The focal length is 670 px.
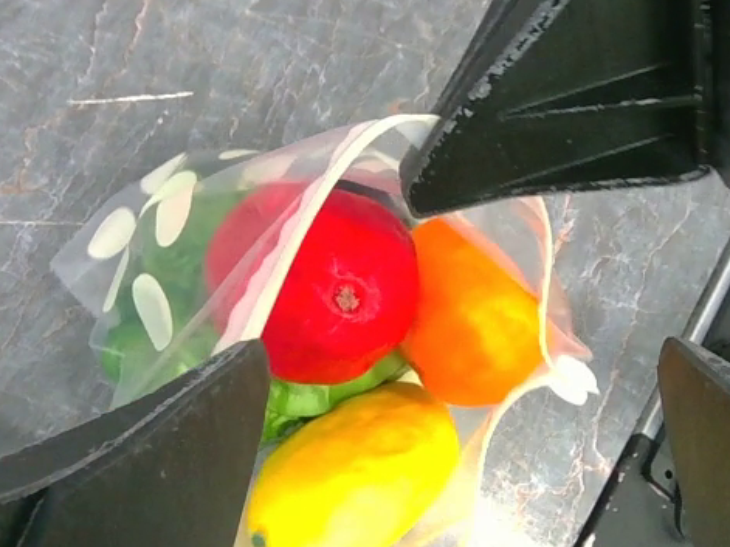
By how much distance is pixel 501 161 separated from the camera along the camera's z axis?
0.569 feet

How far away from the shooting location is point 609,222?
1.589 feet

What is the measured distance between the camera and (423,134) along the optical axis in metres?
0.181

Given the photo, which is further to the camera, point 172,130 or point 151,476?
point 172,130

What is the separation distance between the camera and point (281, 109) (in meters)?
0.456

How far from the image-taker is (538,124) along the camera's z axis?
164 mm

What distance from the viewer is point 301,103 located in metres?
0.460

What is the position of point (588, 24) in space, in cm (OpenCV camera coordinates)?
(5.0, -5.6, 14.3)

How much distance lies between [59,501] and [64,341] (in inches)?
13.18

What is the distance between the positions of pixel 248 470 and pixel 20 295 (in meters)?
0.300

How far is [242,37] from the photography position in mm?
465

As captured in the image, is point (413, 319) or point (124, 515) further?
point (413, 319)

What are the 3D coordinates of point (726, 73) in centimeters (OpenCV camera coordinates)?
(7.7, -4.3, 13.3)

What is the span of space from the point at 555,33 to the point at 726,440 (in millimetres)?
94

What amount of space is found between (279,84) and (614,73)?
0.338 metres

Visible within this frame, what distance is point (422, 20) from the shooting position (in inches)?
19.71

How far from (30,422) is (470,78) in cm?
31.4

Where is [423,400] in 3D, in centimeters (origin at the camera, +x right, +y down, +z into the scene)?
(2.5, 5.2, 27.2)

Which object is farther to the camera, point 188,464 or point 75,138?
point 75,138

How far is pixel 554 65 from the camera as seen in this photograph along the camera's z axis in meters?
0.152

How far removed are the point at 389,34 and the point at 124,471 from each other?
1.472 ft

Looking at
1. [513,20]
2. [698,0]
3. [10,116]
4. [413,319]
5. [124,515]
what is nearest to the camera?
[124,515]

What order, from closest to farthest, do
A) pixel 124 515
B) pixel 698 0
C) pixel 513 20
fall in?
pixel 124 515 → pixel 698 0 → pixel 513 20
